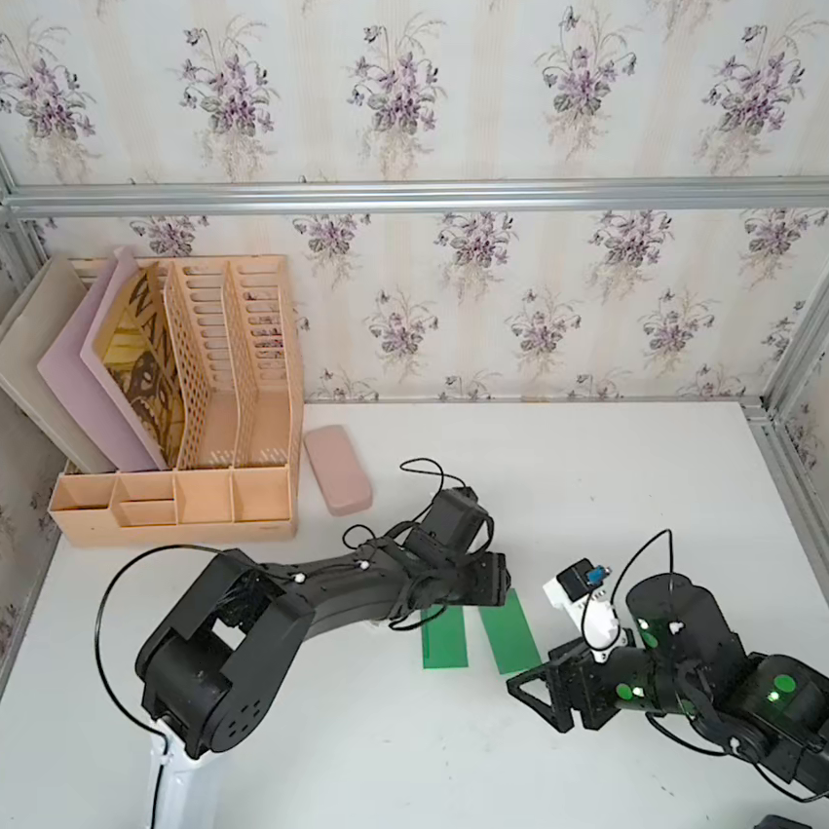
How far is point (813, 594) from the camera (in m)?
1.013
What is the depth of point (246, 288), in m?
1.096
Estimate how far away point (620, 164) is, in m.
0.974
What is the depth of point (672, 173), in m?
0.986
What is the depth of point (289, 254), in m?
1.061
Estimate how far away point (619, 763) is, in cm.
85.6
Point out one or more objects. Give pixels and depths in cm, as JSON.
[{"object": "pink folder board", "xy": [73, 356], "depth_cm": 86.9}, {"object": "yellow black patterned book", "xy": [136, 346], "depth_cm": 100.0}]
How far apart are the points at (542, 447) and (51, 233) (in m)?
0.808
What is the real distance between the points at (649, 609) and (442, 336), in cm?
69.2
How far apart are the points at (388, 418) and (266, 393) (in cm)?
21.6
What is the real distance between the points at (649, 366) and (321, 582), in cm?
84.7
